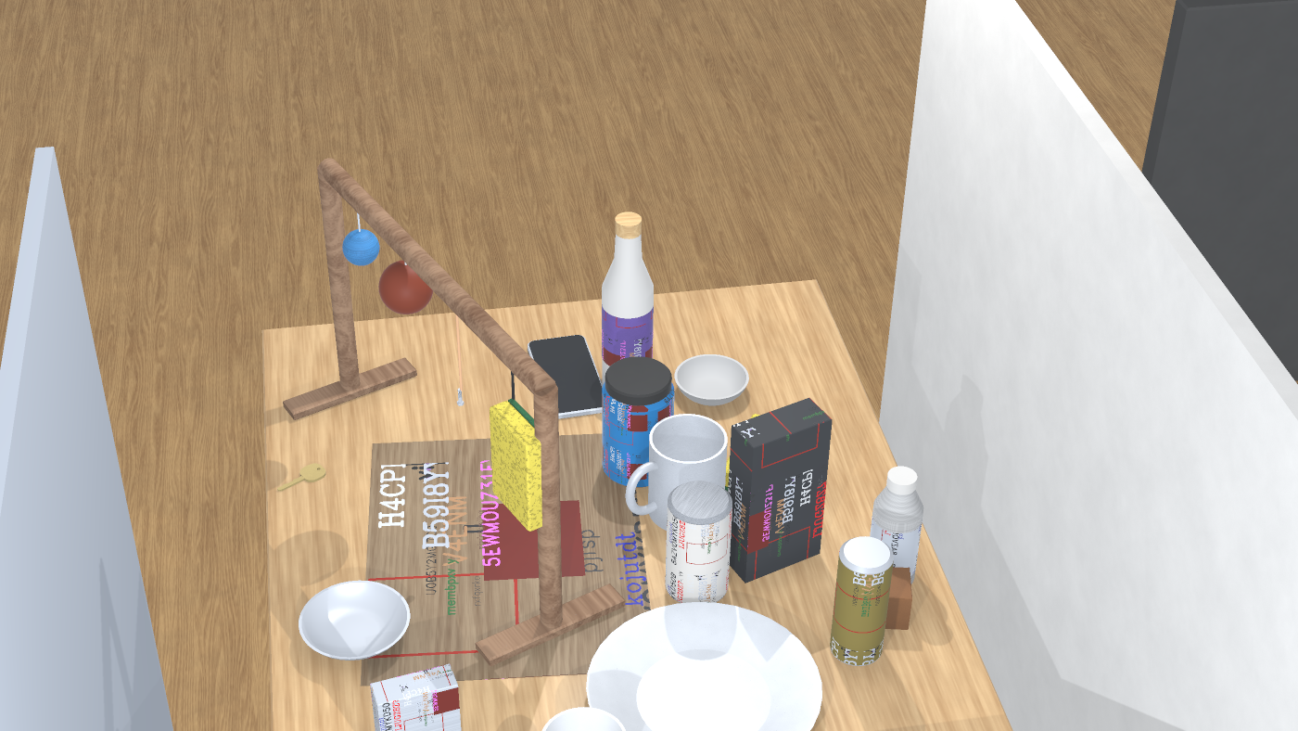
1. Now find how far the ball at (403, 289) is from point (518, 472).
0.26 m
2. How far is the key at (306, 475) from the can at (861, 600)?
0.66 m
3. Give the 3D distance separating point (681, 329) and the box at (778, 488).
0.46 m
